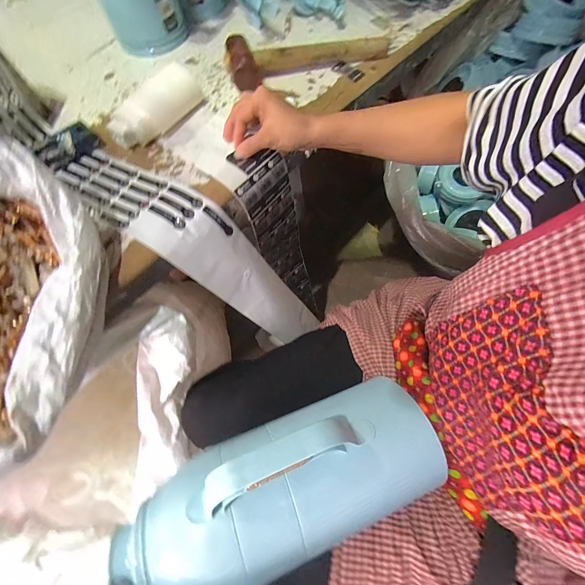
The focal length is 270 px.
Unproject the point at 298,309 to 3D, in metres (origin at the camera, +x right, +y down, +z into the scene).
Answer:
(0.012, 0.035, 0.570)

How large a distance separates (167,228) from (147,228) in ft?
0.080

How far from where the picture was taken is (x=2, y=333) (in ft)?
0.958

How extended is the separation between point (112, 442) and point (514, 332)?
615 millimetres

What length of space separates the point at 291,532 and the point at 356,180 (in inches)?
37.29

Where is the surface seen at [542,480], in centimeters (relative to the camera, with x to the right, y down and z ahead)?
(18.2, 13.7, 20.2)

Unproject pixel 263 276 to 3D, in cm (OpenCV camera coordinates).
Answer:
(-5.1, -2.8, 47.5)

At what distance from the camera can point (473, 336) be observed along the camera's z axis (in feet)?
0.866

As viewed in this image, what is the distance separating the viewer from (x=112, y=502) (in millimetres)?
440

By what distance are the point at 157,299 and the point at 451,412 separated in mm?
419

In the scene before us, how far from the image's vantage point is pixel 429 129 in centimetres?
34.6

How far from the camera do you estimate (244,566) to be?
0.233 meters

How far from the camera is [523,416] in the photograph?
211mm

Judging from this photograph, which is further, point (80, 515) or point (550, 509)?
point (80, 515)

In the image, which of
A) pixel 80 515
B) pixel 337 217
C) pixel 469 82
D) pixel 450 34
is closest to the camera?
pixel 80 515

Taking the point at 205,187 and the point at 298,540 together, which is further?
the point at 205,187

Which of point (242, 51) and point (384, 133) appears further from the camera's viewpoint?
point (242, 51)

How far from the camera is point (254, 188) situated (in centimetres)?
39.8

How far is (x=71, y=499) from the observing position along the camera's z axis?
42.6 cm

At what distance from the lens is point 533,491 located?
0.681 ft

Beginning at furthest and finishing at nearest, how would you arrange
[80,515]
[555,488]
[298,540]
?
[80,515] → [298,540] → [555,488]

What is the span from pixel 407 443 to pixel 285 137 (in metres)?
0.402

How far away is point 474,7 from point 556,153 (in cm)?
68.4
